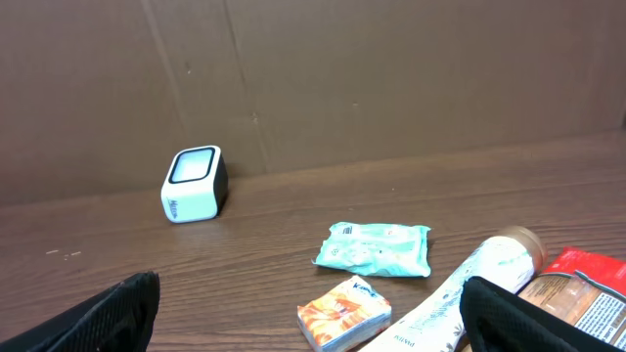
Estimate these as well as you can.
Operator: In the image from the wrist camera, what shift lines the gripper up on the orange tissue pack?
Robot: Right by 2.7 centimetres, then down by 15.3 centimetres
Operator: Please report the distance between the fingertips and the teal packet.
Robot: ~26.8 centimetres
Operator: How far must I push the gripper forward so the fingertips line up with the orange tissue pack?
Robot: ~12.4 centimetres
